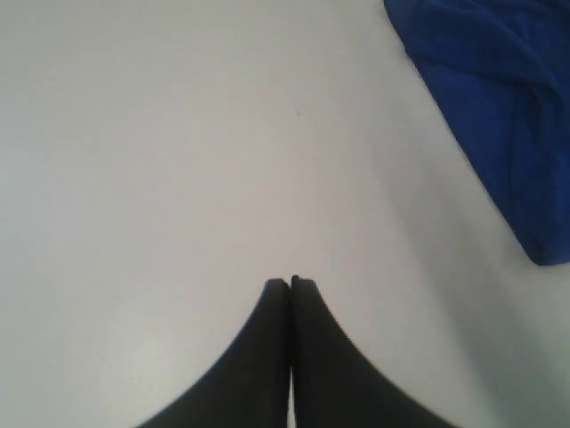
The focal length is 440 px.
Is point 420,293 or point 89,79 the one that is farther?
point 89,79

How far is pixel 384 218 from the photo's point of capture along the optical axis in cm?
38.6

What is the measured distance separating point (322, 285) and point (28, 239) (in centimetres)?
27.1

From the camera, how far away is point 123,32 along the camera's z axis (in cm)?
50.2

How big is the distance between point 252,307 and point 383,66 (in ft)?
0.90

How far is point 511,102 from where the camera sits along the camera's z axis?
0.40m

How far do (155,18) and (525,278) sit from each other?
461mm

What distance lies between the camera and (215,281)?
37.4 centimetres

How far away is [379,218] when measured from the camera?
386 mm

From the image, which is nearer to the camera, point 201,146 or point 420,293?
point 420,293

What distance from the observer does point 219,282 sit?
1.225 ft

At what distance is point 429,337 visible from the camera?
0.34 metres

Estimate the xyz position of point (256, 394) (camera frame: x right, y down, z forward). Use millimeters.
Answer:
(-4, 30, 67)

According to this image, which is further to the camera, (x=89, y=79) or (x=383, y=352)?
(x=89, y=79)

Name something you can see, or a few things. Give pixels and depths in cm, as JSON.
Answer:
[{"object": "towel", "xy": [499, 108], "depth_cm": 40.1}]

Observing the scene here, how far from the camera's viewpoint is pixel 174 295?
37.2cm

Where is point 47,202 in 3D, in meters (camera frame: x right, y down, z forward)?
(-0.223, 0.008, 0.418)

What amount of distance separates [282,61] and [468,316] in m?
0.30
